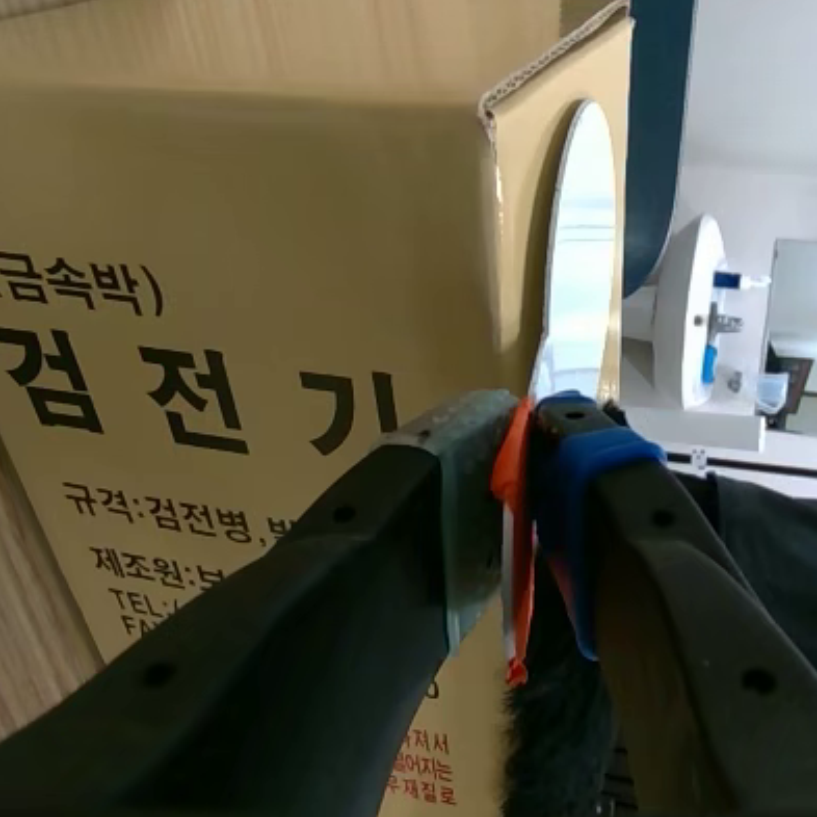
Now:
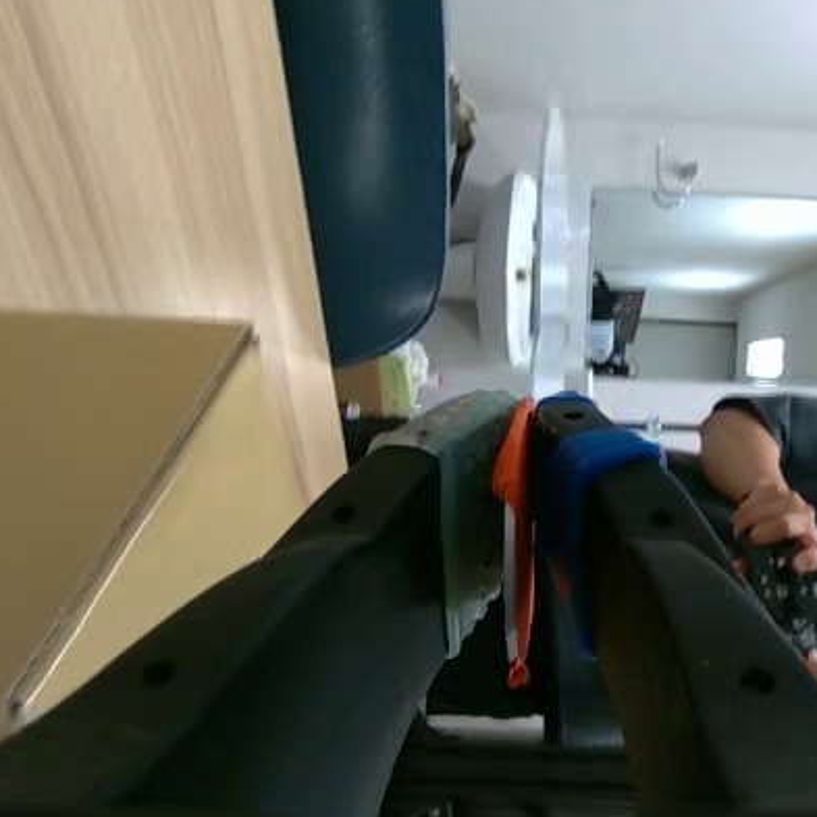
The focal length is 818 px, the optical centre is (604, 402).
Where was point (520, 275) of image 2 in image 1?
[698, 320]
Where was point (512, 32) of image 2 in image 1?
[712, 82]
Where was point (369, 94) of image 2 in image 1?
hidden
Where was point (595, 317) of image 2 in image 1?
[769, 369]
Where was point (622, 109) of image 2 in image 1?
[813, 164]
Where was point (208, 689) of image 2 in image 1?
on the gripper
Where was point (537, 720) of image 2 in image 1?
hidden
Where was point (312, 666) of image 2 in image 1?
on the gripper
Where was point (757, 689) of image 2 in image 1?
on the gripper
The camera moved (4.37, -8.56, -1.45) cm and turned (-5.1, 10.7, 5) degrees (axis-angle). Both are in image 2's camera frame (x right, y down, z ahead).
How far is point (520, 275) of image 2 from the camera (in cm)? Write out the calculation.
Same point in image 1: (698, 320)
Lens distortion: small
Corrected for the turn = (698, 320) rotated by (5.1, -10.7, -5) degrees = (534, 245)
Shift in y = 245 − 275 = -30 px
Pixels from centre = 245 − 402 = -157 px
Depth = (focal length × move down − pixels from centre × move ahead) ÷ shift = (818 × (-8.56) − (-157) × (-1.45)) ÷ (-30) = (-7002.08 − 227.65) ÷ (-30) = -7229.73 ÷ (-30) = 241.0 cm
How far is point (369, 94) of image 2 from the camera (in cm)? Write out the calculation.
Same point in image 1: hidden, so can't triangulate
Estimated depth ≈ 51.1 cm
